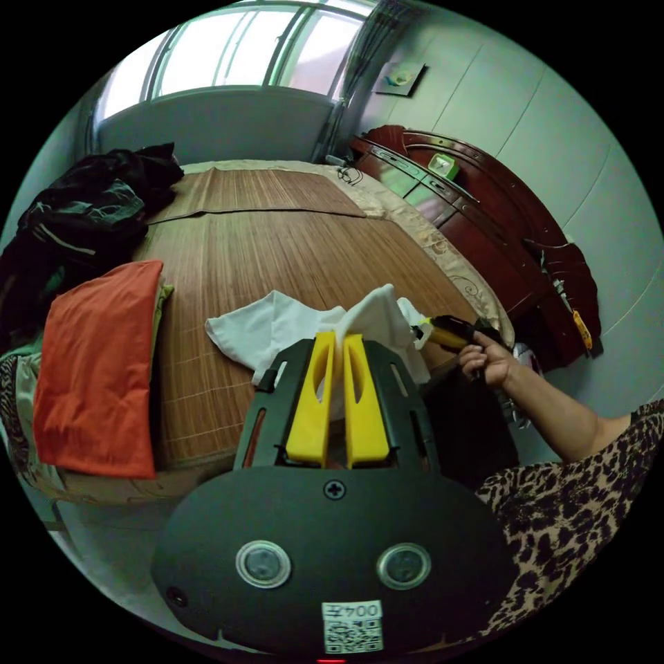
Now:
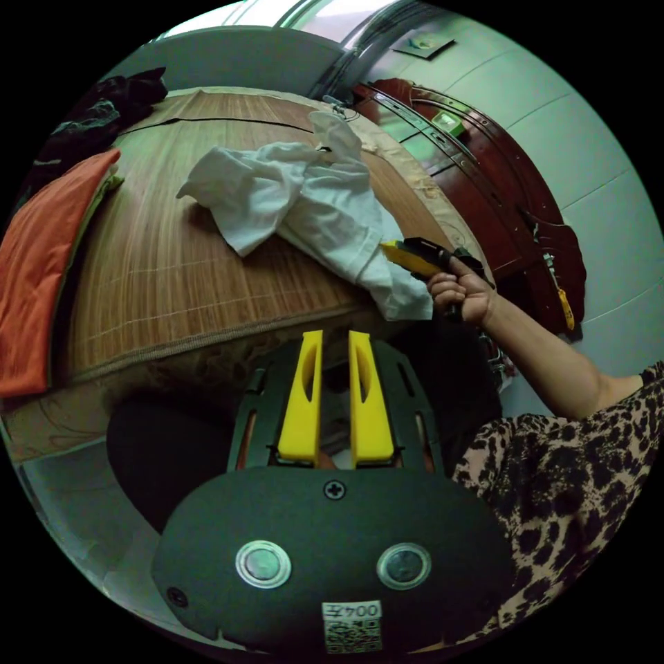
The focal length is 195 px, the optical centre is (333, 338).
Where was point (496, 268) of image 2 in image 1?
[511, 308]
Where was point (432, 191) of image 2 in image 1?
[441, 245]
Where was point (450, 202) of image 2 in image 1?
[458, 251]
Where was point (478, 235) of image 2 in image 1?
[489, 279]
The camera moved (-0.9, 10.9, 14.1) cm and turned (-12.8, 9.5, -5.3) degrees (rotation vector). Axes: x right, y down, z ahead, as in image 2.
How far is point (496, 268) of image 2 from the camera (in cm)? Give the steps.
In image 1: (511, 308)
Lens distortion: too large to triangulate
Depth by eye ≈ 85.5 cm
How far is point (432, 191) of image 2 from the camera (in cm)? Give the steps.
In image 1: (441, 245)
Lens distortion: too large to triangulate
Depth by eye ≈ 91.1 cm
